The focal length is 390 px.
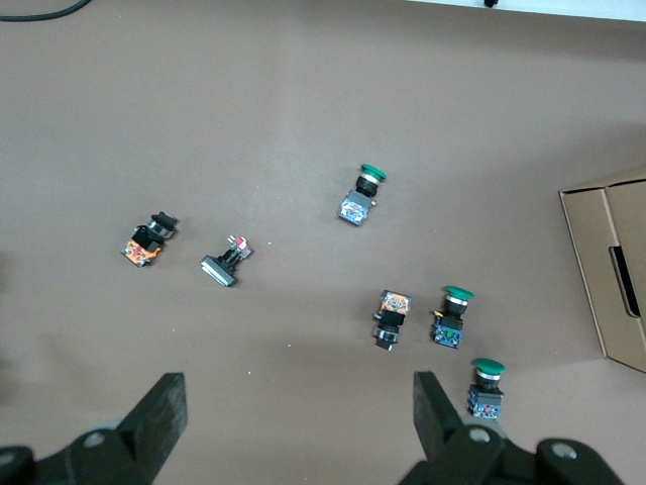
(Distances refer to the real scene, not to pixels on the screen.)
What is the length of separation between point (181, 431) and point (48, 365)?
0.533m

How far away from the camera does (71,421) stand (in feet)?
1.803

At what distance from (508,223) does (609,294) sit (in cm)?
15.0

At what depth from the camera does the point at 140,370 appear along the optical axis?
21.54 inches

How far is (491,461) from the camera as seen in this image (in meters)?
0.095

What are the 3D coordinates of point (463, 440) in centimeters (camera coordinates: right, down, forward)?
(3.7, 5.3, 10.4)

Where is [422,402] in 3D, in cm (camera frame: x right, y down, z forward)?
(3.4, 5.5, 13.4)

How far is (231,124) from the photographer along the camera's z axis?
539mm

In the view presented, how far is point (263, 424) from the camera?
54.8 centimetres

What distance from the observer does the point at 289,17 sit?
1.758ft

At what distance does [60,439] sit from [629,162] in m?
0.890

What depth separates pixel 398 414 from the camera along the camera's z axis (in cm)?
54.6

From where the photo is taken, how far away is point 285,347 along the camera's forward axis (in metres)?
0.545

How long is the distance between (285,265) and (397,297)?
15.9 cm
